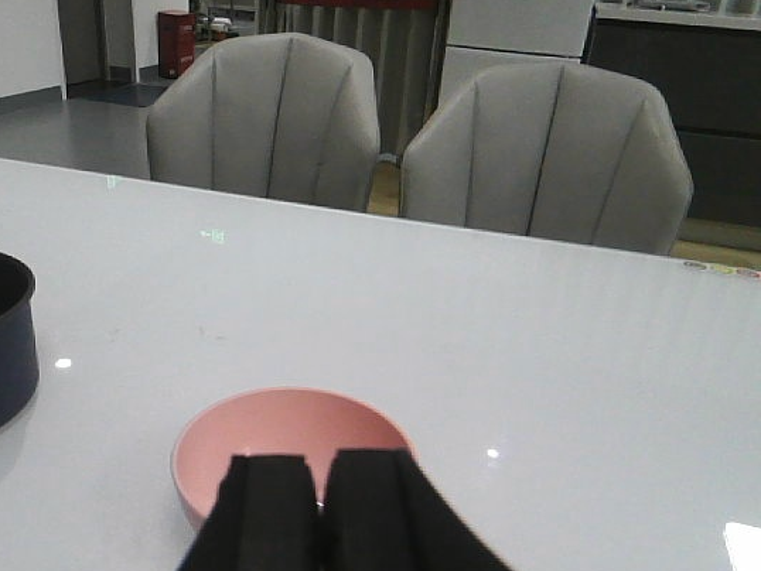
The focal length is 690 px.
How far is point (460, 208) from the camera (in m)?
1.302
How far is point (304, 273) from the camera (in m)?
0.759
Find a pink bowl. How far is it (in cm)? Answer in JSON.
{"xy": [300, 421], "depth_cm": 44.5}
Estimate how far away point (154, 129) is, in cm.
137.7
